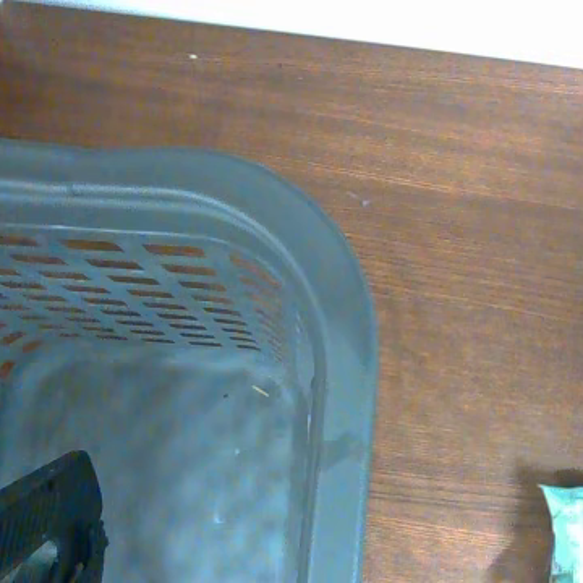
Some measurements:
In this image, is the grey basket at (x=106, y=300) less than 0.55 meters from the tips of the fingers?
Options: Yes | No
Yes
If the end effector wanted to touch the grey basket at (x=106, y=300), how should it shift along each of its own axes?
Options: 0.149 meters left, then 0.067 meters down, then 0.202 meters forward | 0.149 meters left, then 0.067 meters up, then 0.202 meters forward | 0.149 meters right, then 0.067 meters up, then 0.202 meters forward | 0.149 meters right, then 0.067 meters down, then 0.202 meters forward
0.149 meters left, then 0.067 meters down, then 0.202 meters forward
